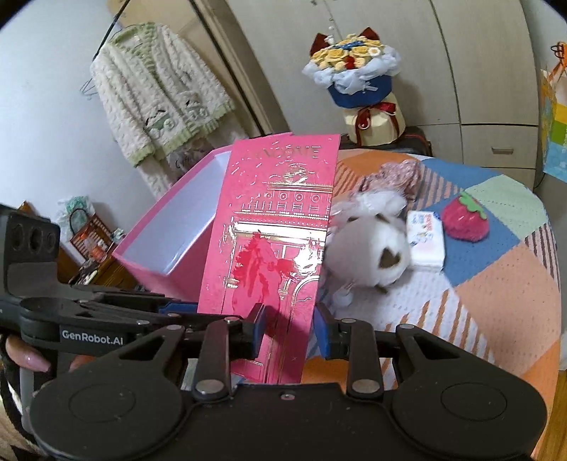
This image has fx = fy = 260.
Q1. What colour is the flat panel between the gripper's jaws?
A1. Bright pink

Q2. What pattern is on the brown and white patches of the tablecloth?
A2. Stripes

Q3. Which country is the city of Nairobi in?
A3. Kenya

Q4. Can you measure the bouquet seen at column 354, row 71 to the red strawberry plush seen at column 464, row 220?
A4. approx. 52.2 cm

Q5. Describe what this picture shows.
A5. A gripper holds a decorated panel over a table with a patchwork cloth and several small items, with a garment hanging on the left and a bouquet near the cupboards behind.

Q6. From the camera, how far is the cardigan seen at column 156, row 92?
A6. approx. 84.8 cm

